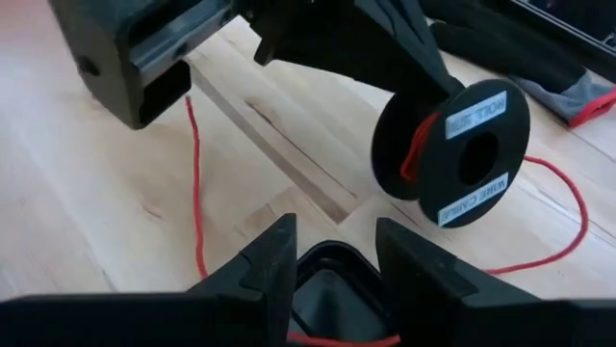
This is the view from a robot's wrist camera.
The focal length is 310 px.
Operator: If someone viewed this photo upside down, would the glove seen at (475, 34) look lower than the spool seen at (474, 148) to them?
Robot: Yes.
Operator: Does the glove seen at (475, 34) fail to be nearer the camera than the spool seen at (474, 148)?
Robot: Yes.
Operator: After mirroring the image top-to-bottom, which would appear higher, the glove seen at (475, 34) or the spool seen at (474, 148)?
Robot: The spool.
